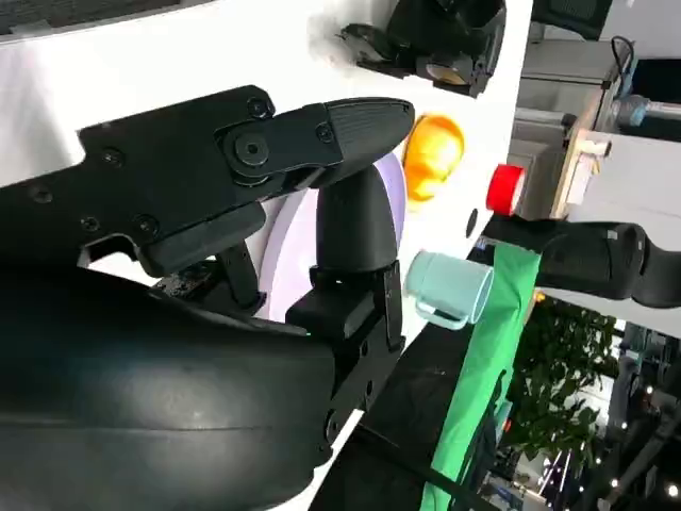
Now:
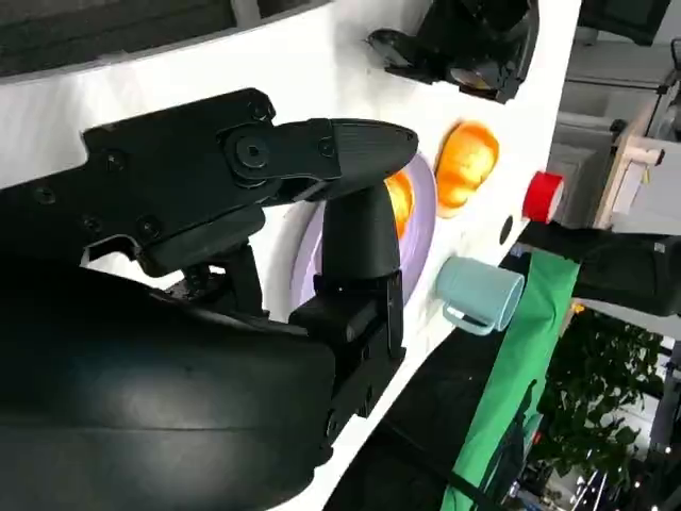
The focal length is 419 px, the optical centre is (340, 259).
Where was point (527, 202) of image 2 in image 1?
[490, 195]
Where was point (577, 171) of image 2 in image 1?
[532, 165]
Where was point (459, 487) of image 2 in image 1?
[437, 483]
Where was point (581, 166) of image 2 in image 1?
[536, 160]
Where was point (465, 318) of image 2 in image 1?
[437, 313]
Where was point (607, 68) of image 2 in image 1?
[554, 65]
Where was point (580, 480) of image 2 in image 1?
[546, 462]
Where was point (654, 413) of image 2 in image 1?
[611, 392]
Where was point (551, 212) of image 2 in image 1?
[514, 203]
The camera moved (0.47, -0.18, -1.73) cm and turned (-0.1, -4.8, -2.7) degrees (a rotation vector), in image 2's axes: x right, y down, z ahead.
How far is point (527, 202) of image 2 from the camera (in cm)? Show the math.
Same point in image 1: (490, 195)
Lens distortion: small
Corrected for the turn = (490, 195) rotated by (0.1, 4.8, 2.7) degrees = (534, 200)
Parallax in x = 534 - 527 = 7 px, too small to triangulate
Estimated depth ≈ 76.7 cm
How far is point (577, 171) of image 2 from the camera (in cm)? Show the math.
Same point in image 1: (532, 165)
Lens distortion: small
Corrected for the turn = (532, 165) rotated by (0.1, 4.8, 2.7) degrees = (581, 170)
Parallax in x = 581 - 577 = 4 px, too small to triangulate
Estimated depth ≈ 156.5 cm
